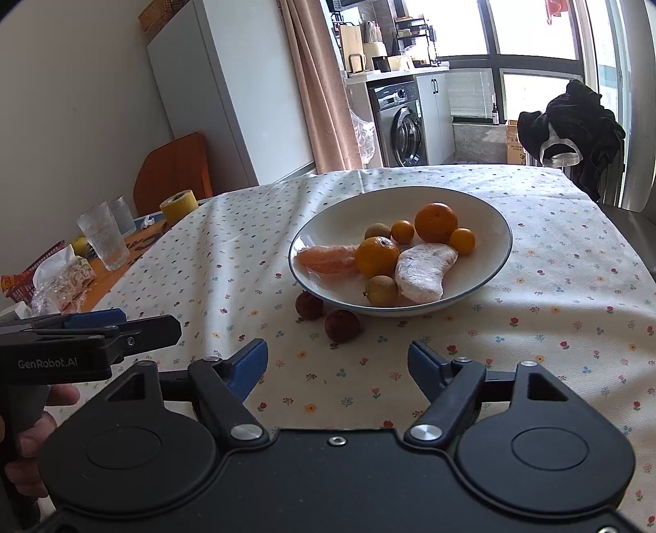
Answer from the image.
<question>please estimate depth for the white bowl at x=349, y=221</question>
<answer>0.339 m</answer>
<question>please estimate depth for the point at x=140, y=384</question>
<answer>0.074 m</answer>
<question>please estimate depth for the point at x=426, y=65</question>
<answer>2.030 m</answer>
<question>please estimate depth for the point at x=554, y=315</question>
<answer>0.189 m</answer>
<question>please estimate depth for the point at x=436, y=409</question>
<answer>0.065 m</answer>
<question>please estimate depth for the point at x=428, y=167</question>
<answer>0.503 m</answer>
